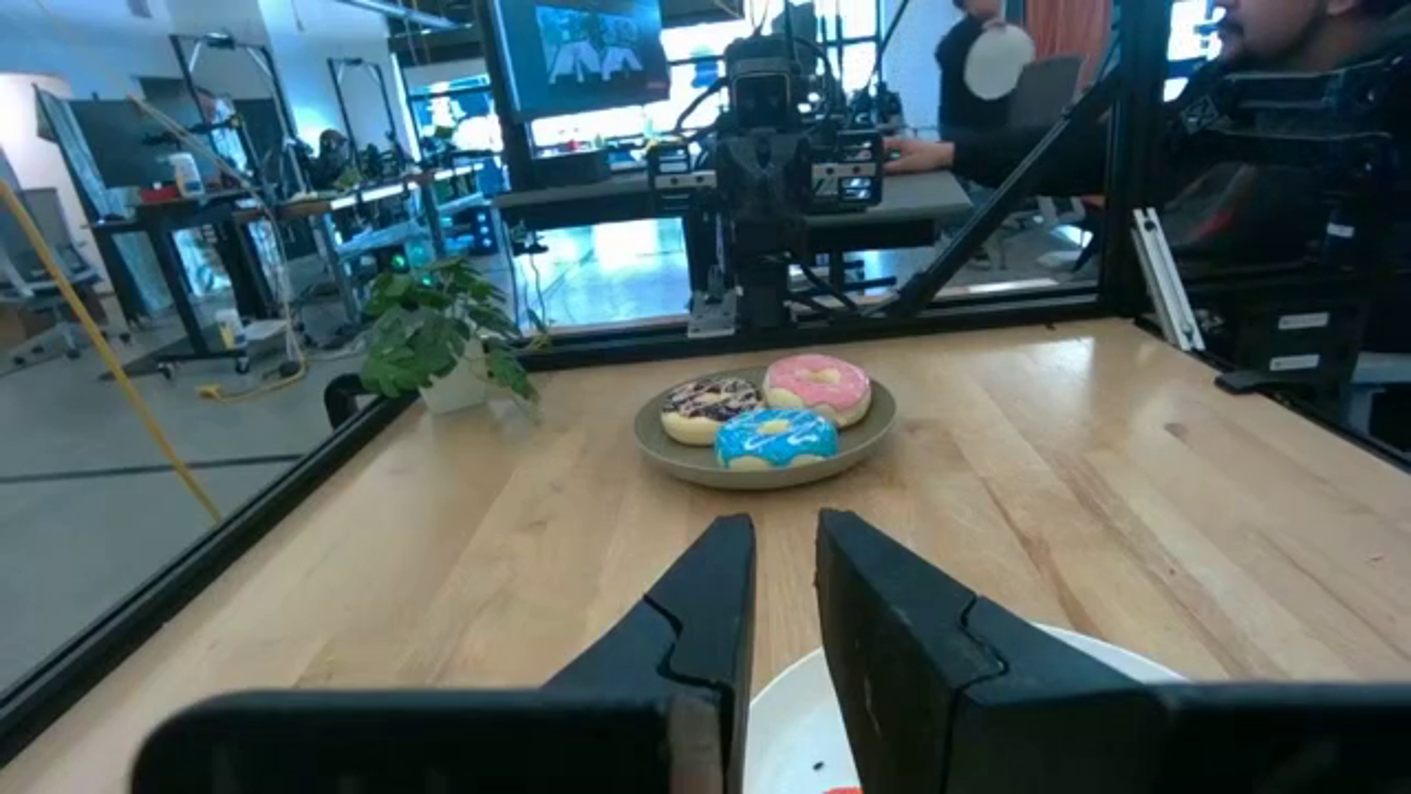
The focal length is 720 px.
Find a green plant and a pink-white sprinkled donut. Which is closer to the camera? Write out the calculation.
Green plant: at (433, 305), depth ≈ 62.1 cm
Pink-white sprinkled donut: at (816, 382), depth ≈ 51.3 cm
Depths: 51.3 < 62.1
Answer: pink-white sprinkled donut
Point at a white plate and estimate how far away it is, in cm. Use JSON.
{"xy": [796, 739], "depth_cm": 27.2}
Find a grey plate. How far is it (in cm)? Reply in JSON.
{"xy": [688, 462], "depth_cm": 49.2}
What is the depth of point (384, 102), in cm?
381.0
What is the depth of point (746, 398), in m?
0.541
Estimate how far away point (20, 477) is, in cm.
247.5
